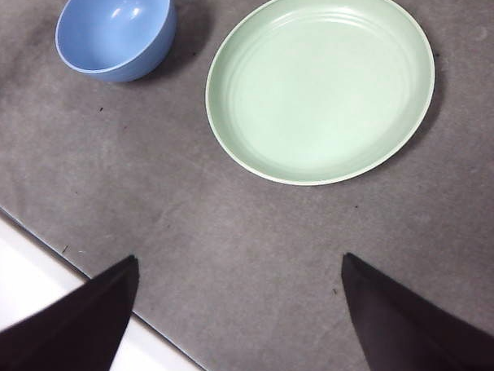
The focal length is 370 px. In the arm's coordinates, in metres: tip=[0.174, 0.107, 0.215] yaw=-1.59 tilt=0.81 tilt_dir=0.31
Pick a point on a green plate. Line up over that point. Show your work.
Green plate: pixel (321, 81)
Spot straight below the gripper: (316, 303)
Gap right in the picture ≈ 0.020 m
Gap up in the picture ≈ 0.203 m
Picture right, in the arm's axes = (cos(yaw), sin(yaw)) = (cos(-1.59), sin(-1.59)) = (-0.019, -1.000)
Picture up, in the arm's axes = (-sin(yaw), cos(yaw)) = (1.000, -0.019)
Move = gap right × picture right + gap up × picture up = 0.020 × (-0.019, -1.000) + 0.203 × (1.000, -0.019) = (0.203, -0.024) m
New position = tip + move = (0.174, 0.107) + (0.203, -0.024) = (0.377, 0.083) m
Distance to move = √(0.203² + (-0.024)²) = 0.204 m
Already lined up (within 0.02 m)? 0.204 ≥ 0.02, so no
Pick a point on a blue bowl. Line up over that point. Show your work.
Blue bowl: pixel (115, 28)
Spot straight below the gripper: (316, 303)
Gap right in the picture ≈ -0.211 m
Gap up in the picture ≈ 0.311 m
Picture right, in the arm's axes = (cos(yaw), sin(yaw)) = (cos(-1.59), sin(-1.59)) = (-0.019, -1.000)
Picture up, in the arm's axes = (-sin(yaw), cos(yaw)) = (1.000, -0.019)
Move = gap right × picture right + gap up × picture up = -0.211 × (-0.019, -1.000) + 0.311 × (1.000, -0.019) = (0.315, 0.205) m
New position = tip + move = (0.174, 0.107) + (0.315, 0.205) = (0.489, 0.312) m
Distance to move = √(0.315² + 0.205²) = 0.376 m
Already lined up (within 0.02 m)? 0.376 ≥ 0.02, so no
